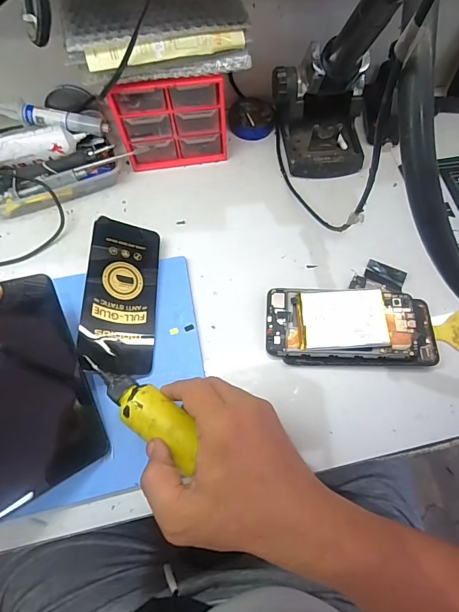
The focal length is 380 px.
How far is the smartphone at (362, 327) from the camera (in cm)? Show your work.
Edges: (265, 325), (432, 328)
True span across the view ≈ 17.7 cm
Apparent span = √((432 - 265)² + (328 - 325)²) = 167 px
Distance = focal length × true span / apparent span = 380 × 17.7 / 167 = 40.3 cm
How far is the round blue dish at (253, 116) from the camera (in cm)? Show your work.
Edges: (227, 118), (273, 118)
True span across the view ≈ 6.5 cm
Apparent span = 273 - 227 = 46 px
Distance = focal length × true span / apparent span = 380 × 6.5 / 46 = 53.7 cm
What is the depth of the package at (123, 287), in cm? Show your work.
Edges: (127, 224), (112, 373)
True span across the view ≈ 15.1 cm
Apparent span = √((127 - 112)² + (373 - 224)²) = 150 px
Distance = focal length × true span / apparent span = 380 × 15.1 / 150 = 38.3 cm
